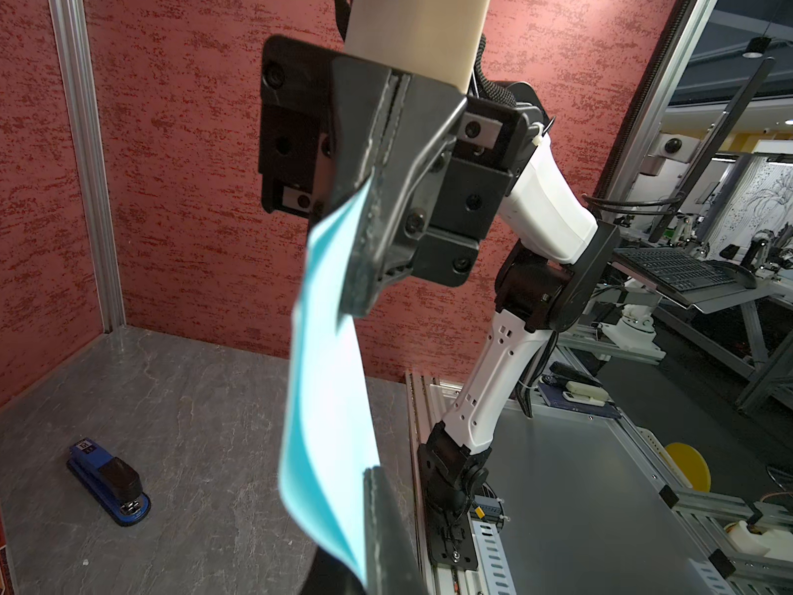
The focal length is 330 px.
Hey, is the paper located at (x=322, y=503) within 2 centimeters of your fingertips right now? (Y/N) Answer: N
